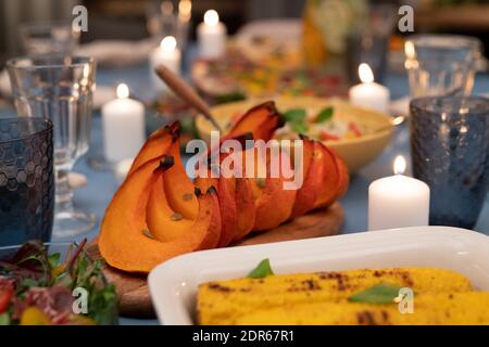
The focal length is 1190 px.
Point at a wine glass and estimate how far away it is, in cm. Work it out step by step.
Pixel: (67, 118)
Edges: (48, 55), (76, 233)
Apparent size = sqrt((76 - 48)**2 + (233 - 55)**2) = 180 px
Physical size ~ 17.1 cm
Distance = focal length * physical size / apparent size = 1190 * 17.1 / 180 = 113.0 cm
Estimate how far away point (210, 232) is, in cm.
93.7
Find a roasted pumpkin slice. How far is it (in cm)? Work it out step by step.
Pixel: (135, 231)
Edges: (100, 231), (220, 219)
Apparent size = sqrt((220 - 100)**2 + (231 - 219)**2) = 121 px
Physical size ~ 9.6 cm
Distance = focal length * physical size / apparent size = 1190 * 9.6 / 121 = 94.4 cm
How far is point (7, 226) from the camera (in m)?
0.965
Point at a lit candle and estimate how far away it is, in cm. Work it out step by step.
Pixel: (123, 126)
Edges: (121, 159), (125, 85)
Apparent size = sqrt((125 - 121)**2 + (159 - 85)**2) = 74 px
Physical size ~ 8.4 cm
Distance = focal length * physical size / apparent size = 1190 * 8.4 / 74 = 135.1 cm
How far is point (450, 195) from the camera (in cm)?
107.8
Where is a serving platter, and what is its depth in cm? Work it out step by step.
Pixel: (287, 231)
Edges: (117, 292), (343, 214)
Apparent size = sqrt((343 - 117)**2 + (292 - 214)**2) = 239 px
Physical size ~ 20.7 cm
Distance = focal length * physical size / apparent size = 1190 * 20.7 / 239 = 103.1 cm
